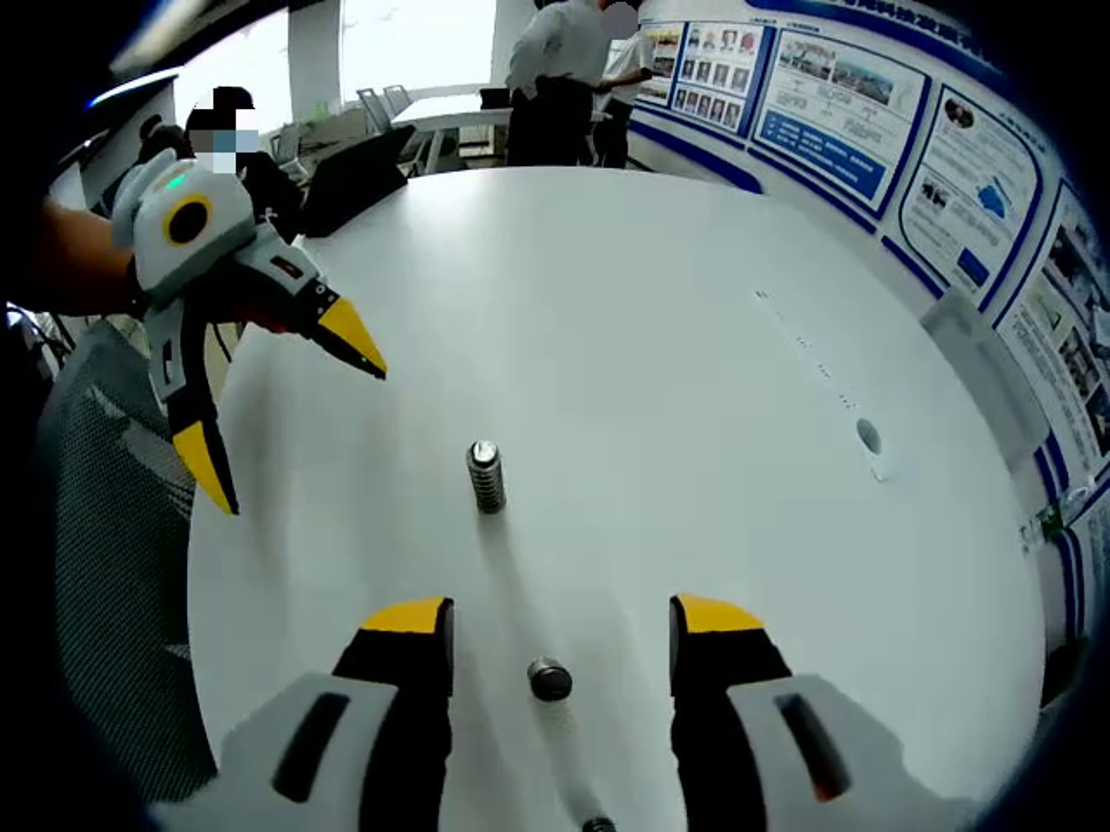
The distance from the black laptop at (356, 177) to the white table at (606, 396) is 517 millimeters.
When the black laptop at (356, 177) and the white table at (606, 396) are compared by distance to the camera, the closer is the white table.
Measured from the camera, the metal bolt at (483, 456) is 157 millimeters away.
